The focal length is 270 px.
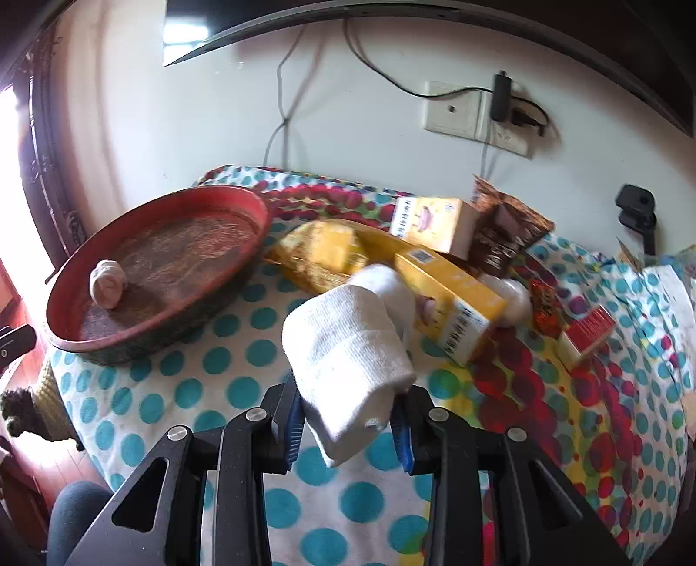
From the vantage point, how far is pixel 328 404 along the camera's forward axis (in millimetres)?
79

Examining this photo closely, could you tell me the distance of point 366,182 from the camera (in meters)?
0.456

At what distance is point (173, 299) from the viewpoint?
22.7cm

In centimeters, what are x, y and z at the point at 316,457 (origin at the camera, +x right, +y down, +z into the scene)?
(-1.8, 9.4, 13.4)

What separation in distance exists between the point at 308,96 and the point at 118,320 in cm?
45.8

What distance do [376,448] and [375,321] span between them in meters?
0.091

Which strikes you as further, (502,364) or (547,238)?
(547,238)

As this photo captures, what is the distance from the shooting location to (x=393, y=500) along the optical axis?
0.374 ft

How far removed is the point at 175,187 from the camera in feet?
2.139

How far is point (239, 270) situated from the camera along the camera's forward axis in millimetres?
206

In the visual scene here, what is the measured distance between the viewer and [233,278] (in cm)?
21.2

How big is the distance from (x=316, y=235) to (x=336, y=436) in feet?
0.600

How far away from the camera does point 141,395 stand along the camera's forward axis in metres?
0.149

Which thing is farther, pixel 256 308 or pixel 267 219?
pixel 267 219

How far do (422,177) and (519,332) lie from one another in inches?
12.36

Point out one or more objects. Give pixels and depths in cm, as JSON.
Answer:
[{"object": "white ribbed-knit rolled sock", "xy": [348, 352], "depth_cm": 8.4}, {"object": "yellow carton", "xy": [452, 304], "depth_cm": 17.0}, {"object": "tabletop", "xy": [209, 392], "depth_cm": 16.1}]

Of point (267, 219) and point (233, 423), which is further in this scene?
point (267, 219)

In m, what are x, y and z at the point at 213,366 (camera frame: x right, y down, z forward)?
(-0.099, 0.053, 0.177)
